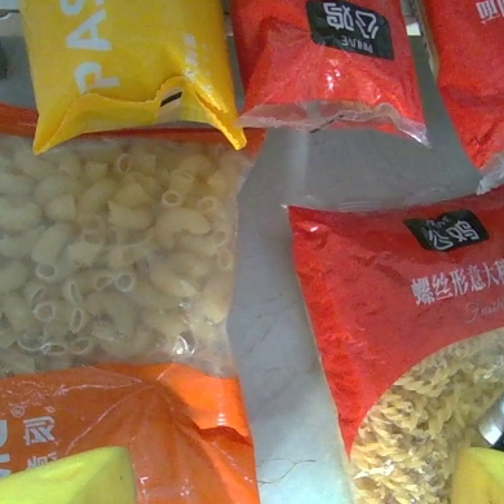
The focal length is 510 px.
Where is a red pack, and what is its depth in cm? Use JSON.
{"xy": [325, 49], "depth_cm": 18.8}
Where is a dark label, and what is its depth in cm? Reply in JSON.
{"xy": [344, 26], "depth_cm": 19.2}
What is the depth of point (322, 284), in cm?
25.1
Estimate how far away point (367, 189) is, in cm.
30.5
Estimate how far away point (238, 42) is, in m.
0.211
